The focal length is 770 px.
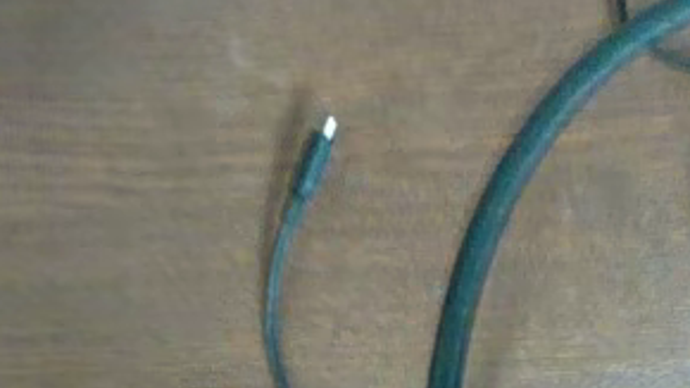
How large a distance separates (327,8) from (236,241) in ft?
0.317

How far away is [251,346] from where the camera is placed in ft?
0.971

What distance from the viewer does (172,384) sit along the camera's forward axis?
0.301 m

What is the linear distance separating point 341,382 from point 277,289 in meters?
0.042

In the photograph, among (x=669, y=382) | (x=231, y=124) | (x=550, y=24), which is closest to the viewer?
(x=669, y=382)

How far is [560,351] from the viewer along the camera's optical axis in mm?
272

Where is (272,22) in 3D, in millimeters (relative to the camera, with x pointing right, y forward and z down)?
(-27, 309, -67)

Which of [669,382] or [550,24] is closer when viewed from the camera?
[669,382]

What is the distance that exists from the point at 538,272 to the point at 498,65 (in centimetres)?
7.9

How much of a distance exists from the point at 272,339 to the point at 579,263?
0.118m

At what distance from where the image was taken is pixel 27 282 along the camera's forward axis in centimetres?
31.7

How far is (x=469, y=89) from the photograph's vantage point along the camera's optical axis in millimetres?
290

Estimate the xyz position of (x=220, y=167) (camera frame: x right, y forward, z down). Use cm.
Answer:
(-4.7, 30.6, -1.0)

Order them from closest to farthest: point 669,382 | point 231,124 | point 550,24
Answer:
1. point 669,382
2. point 550,24
3. point 231,124

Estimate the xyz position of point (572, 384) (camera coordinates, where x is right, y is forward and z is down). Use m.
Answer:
(0.083, 0.270, 0.069)

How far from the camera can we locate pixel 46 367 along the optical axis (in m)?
0.312

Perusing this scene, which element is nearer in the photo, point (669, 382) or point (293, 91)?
point (669, 382)

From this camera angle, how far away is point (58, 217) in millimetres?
317

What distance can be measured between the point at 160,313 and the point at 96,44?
0.362 ft

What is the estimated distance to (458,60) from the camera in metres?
0.292

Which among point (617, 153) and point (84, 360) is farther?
point (84, 360)

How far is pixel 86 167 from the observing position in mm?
317
